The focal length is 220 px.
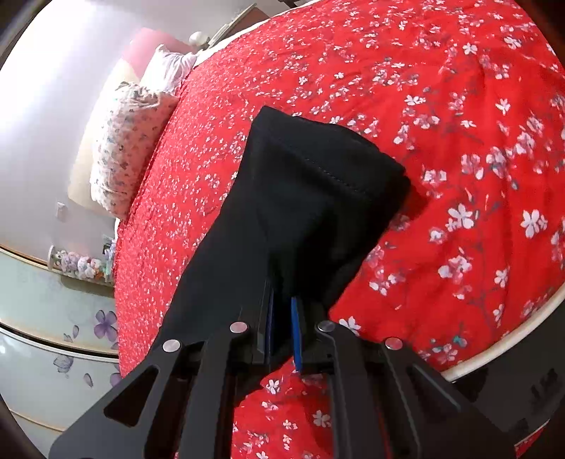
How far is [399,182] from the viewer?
0.089 metres

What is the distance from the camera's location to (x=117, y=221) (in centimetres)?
133.5

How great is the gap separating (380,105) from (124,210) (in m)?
1.200

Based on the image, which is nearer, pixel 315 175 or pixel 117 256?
pixel 315 175

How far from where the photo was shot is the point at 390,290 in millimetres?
85

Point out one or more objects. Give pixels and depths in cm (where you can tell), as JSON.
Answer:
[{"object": "shelf", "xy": [81, 264]}, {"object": "pants", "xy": [317, 183], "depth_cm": 11.2}, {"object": "bedspread", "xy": [459, 141], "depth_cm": 7.4}]

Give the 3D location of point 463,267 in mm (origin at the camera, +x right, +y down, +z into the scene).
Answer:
(73, 16, 65)

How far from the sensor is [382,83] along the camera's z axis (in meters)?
0.115

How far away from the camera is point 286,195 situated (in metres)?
0.132

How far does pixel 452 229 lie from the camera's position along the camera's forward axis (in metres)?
0.072

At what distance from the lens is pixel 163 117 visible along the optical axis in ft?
2.566

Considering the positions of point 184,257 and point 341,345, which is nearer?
point 341,345

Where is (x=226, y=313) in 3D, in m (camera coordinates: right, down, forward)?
(-0.046, 0.068, 0.163)

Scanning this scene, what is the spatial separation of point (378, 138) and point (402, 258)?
0.229 ft

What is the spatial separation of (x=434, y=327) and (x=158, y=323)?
0.375m

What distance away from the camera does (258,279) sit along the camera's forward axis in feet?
0.482

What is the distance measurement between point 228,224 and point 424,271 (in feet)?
0.501

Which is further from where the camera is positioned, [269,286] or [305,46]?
[305,46]
